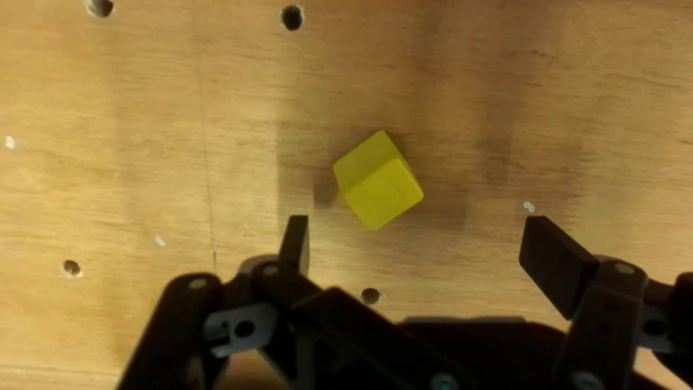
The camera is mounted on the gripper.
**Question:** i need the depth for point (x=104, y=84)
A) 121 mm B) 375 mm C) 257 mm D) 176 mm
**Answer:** D)

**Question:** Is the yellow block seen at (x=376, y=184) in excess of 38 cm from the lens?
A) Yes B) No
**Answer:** B)

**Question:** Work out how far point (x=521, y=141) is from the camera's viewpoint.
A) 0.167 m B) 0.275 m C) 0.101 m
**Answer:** A)

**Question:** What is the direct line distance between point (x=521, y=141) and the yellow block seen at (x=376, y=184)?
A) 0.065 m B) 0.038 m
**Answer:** A)

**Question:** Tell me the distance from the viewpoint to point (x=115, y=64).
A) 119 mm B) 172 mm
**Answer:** B)

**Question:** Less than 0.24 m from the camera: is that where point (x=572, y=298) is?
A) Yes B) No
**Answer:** A)

